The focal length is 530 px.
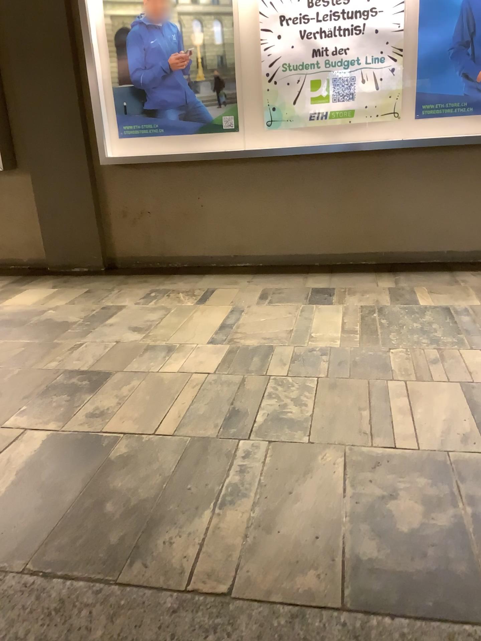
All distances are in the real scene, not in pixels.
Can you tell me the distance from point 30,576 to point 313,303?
6.66 ft

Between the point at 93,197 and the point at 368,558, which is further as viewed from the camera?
the point at 93,197

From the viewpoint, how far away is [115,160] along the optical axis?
3.69 metres

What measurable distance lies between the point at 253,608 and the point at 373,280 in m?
2.50

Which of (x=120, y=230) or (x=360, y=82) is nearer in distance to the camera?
(x=360, y=82)

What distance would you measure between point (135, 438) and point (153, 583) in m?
0.60

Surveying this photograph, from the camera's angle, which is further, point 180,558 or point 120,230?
point 120,230

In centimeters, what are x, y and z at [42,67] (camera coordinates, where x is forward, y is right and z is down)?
(357, -132, -165)

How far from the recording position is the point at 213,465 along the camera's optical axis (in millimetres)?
1504

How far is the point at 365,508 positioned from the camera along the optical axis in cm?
129

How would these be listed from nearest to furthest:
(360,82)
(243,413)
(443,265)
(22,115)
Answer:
(243,413) → (360,82) → (443,265) → (22,115)

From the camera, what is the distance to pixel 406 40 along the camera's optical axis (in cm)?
312

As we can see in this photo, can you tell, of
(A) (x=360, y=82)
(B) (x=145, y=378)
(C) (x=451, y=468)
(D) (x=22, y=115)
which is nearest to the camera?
(C) (x=451, y=468)

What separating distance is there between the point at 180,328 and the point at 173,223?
1413mm

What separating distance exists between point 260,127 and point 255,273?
951mm

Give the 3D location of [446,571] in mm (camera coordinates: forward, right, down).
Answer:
(1103, 427, 532)

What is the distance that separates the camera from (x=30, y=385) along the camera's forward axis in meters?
2.10

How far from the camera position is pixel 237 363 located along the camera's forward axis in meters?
2.18

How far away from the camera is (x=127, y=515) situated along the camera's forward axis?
1324 mm

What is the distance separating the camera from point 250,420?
174 cm

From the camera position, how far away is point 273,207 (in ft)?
12.0

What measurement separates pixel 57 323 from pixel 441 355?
6.22ft

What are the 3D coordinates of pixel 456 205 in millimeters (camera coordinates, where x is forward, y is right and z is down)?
(3395, 1377, -688)
